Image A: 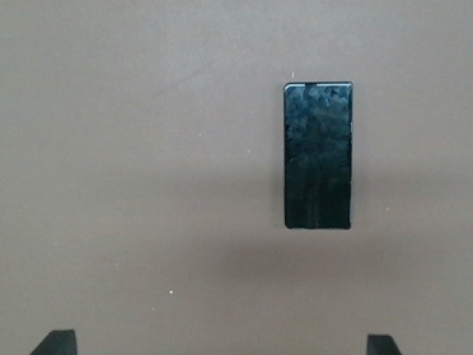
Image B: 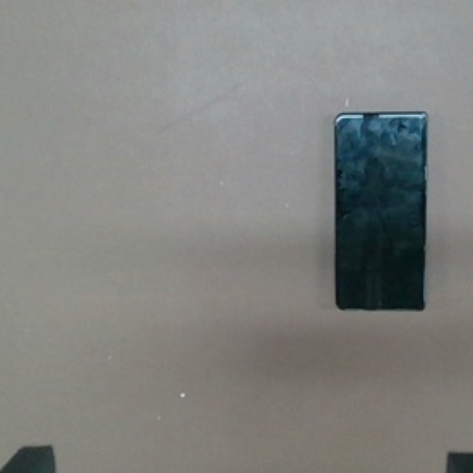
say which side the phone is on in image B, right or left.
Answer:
Right
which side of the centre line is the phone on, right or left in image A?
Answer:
Right
